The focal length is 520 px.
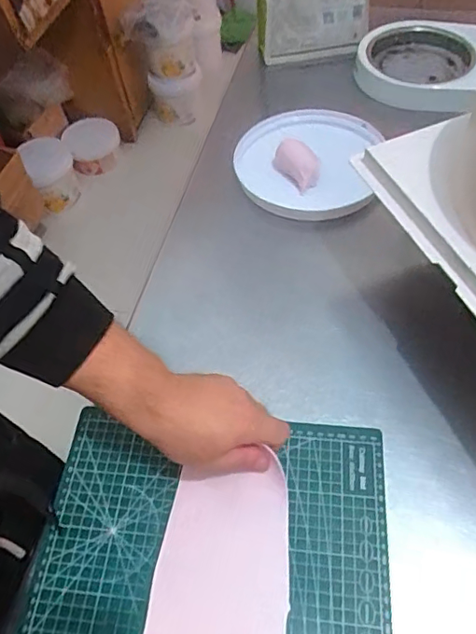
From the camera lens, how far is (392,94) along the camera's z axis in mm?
740

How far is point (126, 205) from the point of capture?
5.665ft

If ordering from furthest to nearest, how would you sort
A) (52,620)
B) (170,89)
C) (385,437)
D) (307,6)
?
(170,89)
(307,6)
(385,437)
(52,620)

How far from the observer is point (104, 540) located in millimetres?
465

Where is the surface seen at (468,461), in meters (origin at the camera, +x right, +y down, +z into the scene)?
(0.212, 0.133, 0.485)

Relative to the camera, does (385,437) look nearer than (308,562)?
No

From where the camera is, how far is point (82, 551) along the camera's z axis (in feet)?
1.516

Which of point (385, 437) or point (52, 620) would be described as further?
point (385, 437)

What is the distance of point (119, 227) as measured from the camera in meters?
1.756

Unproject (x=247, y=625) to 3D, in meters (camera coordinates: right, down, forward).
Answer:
(0.008, 0.244, 0.420)

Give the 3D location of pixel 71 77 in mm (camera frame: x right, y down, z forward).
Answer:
(-511, -735, 1587)

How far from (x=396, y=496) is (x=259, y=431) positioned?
141mm

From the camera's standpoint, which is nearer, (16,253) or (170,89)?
(16,253)

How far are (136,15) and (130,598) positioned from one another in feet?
4.953

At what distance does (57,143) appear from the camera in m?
1.663

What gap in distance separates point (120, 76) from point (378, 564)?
157.1 cm

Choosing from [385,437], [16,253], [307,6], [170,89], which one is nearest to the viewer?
[16,253]

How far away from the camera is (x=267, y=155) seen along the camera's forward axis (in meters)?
0.746

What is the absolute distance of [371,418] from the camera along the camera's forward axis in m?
0.515

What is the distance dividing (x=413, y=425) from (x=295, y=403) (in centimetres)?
11.5

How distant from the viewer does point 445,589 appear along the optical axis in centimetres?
43.7

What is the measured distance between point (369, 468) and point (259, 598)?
5.80 inches

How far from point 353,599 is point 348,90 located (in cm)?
66.4
